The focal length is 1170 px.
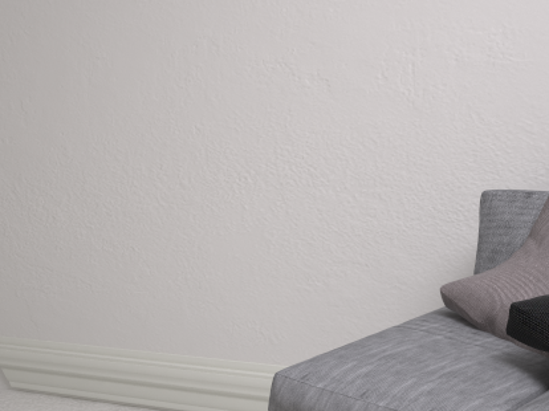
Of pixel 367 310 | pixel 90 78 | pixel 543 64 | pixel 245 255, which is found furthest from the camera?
pixel 90 78

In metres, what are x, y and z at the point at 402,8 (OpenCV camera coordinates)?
(0.35, -0.54, 3.23)

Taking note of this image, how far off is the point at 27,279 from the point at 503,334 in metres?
2.17

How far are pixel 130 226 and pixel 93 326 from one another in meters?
0.40

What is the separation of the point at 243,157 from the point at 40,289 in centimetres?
100

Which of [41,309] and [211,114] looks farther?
[41,309]

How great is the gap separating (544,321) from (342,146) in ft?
4.24

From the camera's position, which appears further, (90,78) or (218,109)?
(90,78)

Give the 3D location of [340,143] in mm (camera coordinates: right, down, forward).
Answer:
(190, -177, 3385)

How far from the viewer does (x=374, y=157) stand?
10.9 feet

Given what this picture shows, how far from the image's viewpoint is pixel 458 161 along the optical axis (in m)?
3.18

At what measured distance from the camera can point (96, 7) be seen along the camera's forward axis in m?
3.85

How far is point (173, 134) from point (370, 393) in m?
1.78

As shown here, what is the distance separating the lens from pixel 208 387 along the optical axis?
3.71 m

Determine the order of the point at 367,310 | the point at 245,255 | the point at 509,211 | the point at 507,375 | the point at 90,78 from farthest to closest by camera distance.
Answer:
the point at 90,78, the point at 245,255, the point at 367,310, the point at 509,211, the point at 507,375

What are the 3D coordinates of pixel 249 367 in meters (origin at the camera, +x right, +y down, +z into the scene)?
(-0.08, 0.50, 3.64)

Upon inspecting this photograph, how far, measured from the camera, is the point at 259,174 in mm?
3555

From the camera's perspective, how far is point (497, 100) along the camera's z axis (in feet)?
10.2

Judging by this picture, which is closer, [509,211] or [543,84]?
[509,211]

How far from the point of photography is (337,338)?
3461 millimetres

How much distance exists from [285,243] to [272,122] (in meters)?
0.36

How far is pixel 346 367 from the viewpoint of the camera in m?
2.20

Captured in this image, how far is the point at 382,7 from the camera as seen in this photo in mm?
3262
